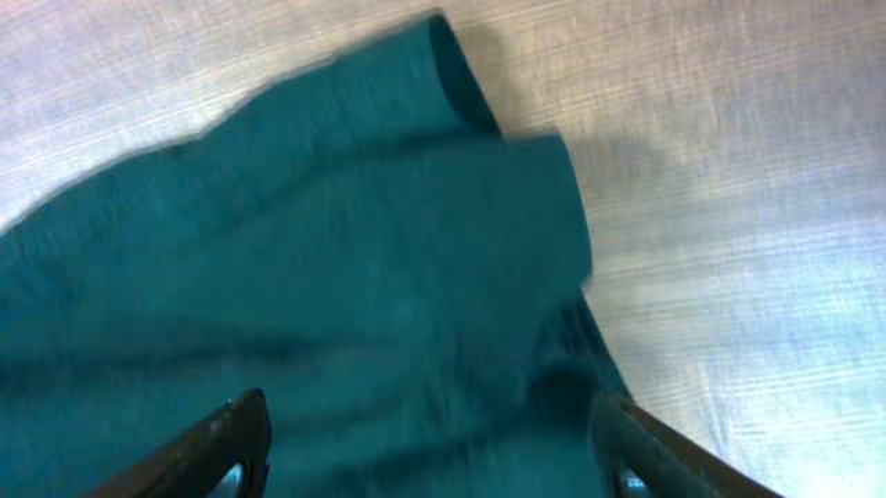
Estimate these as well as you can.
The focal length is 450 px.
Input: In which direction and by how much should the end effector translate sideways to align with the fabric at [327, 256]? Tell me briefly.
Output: 1.9 in to the left.
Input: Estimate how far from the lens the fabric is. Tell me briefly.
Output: I'd estimate 7.5 in.
